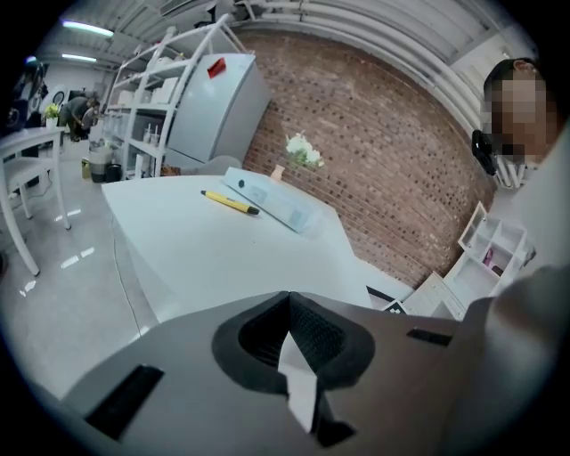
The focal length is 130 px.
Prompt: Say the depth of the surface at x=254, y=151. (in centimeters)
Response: Roughly 133.0 cm

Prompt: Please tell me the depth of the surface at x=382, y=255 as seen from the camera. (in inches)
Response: Roughly 56.1 in

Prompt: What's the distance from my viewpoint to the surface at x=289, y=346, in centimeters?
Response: Roughly 12.3 cm

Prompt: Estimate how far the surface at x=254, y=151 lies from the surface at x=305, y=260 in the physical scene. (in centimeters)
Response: Roughly 142.4 cm

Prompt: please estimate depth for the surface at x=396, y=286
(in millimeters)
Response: Roughly 1489 mm

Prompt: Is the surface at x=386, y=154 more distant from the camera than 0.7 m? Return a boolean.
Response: True

